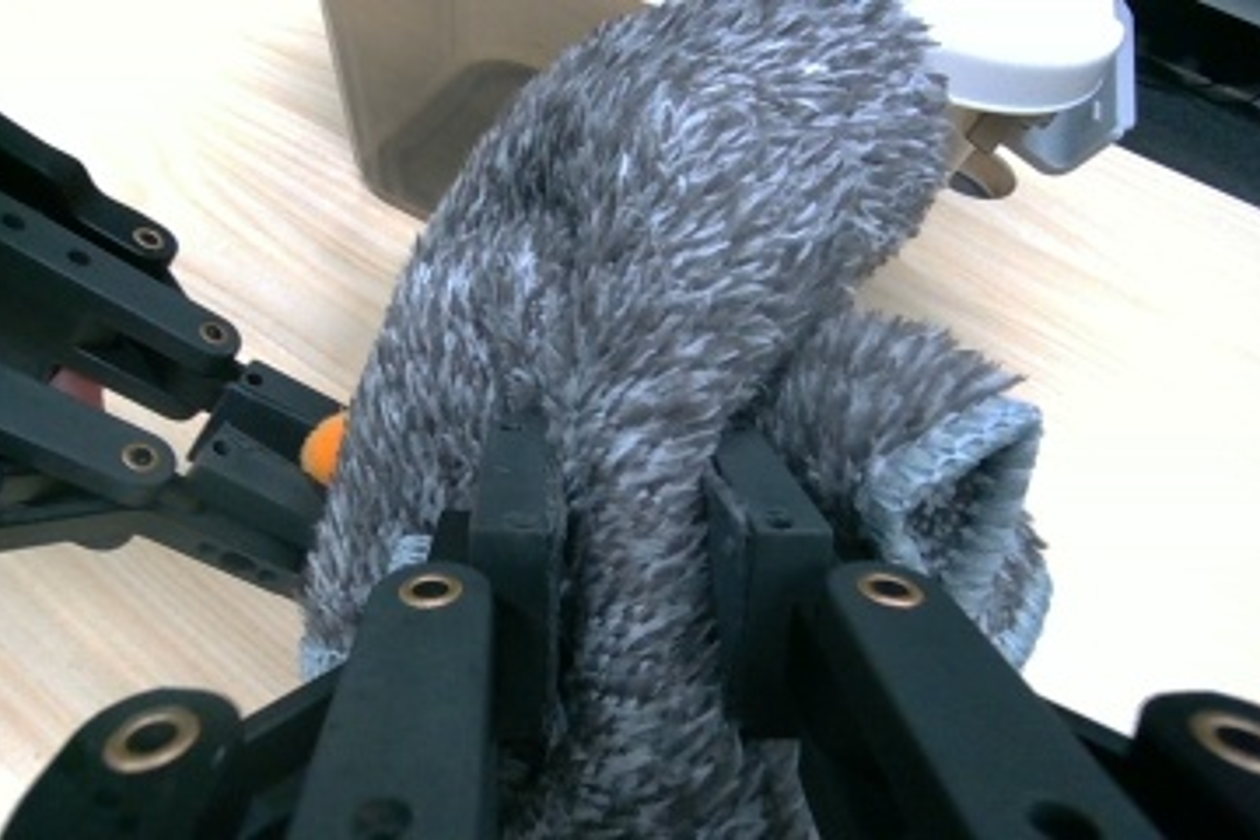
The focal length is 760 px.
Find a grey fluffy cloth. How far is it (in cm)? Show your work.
Pixel: (652, 299)
Endpoints: (355, 420), (1041, 420)
Apparent size = 1041 - 355 = 686 px
Real size ≈ 8.3 cm
Distance = focal length * real size / apparent size = 760 * 8.3 / 686 = 9.2 cm
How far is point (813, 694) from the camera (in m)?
0.073
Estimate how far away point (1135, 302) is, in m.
0.330
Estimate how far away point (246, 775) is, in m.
0.060
